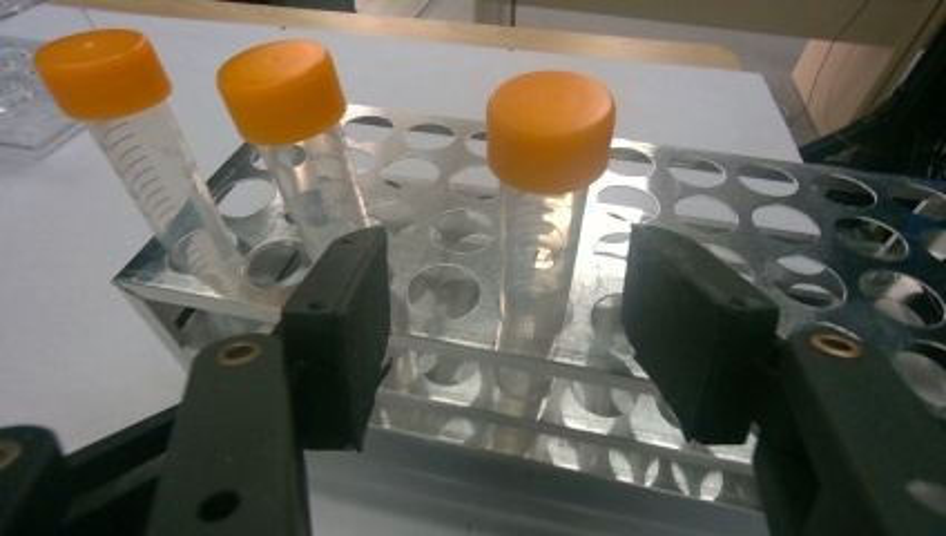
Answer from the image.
From the orange cap @ (549, 108), how far is the perforated metal rack @ (828, 233)? [cm] Return JSON. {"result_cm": 11}
Can I get the width of the orange cap @ (549, 108)? [cm] Return JSON. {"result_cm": 2}
depth check: the perforated metal rack @ (828, 233) vs the orange cap @ (549, 108), which is farther
Return JSON. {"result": "perforated metal rack"}
How far does the camera sit from the orange-capped tube @ (277, 81)? [cm] Return JSON. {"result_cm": 8}
